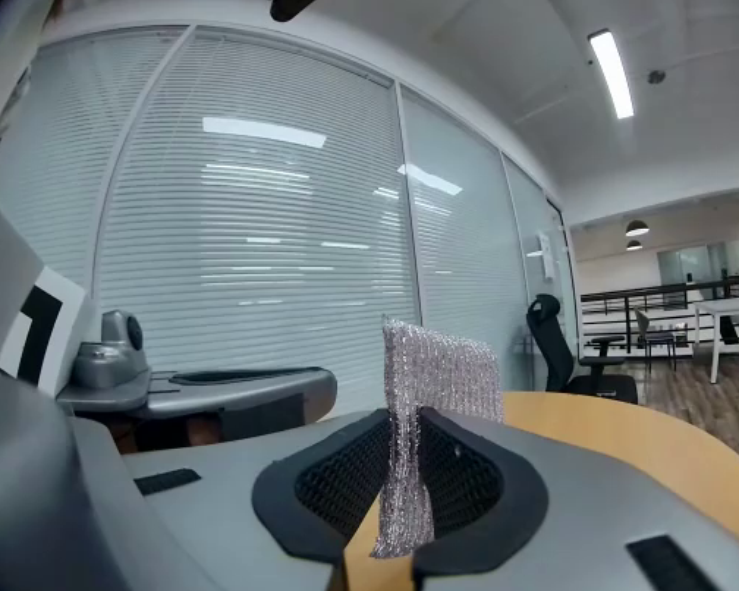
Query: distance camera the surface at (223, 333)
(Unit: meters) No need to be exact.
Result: Depth: 0.54 m.
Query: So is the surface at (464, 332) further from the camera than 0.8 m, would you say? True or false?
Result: true
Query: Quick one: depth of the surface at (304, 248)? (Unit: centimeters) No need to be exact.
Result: Approximately 67 cm.
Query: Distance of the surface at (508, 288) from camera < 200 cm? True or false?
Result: true
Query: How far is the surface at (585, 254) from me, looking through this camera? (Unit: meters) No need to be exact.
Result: That's 2.38 m.
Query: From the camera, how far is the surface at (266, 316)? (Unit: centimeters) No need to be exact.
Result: 60 cm, roughly.
